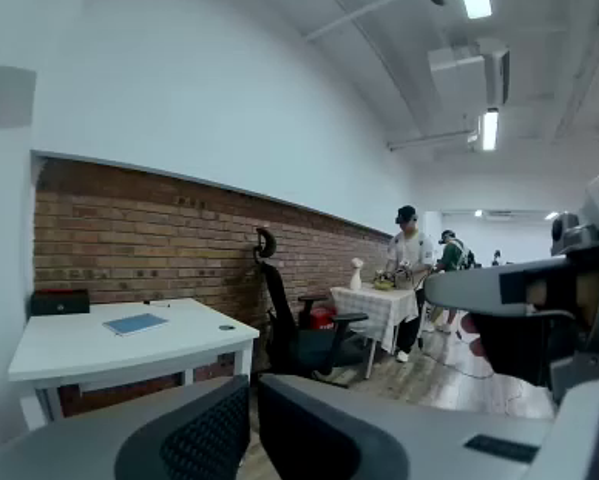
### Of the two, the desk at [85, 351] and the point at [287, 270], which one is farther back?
The point at [287, 270]

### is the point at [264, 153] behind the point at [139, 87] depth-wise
Yep

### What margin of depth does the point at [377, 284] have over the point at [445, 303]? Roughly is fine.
2.2 m

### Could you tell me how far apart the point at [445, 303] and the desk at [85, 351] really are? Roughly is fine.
0.8 m

